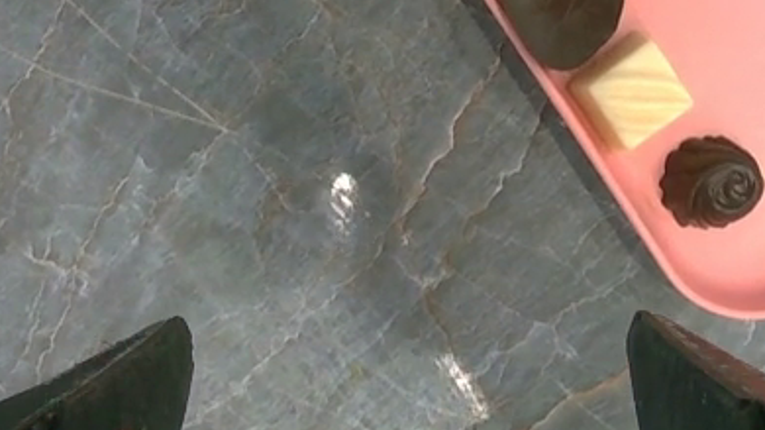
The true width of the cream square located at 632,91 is 1.0 inches.
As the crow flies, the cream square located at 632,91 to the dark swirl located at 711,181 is 1.4 inches.
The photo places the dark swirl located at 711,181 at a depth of 8.7 inches.
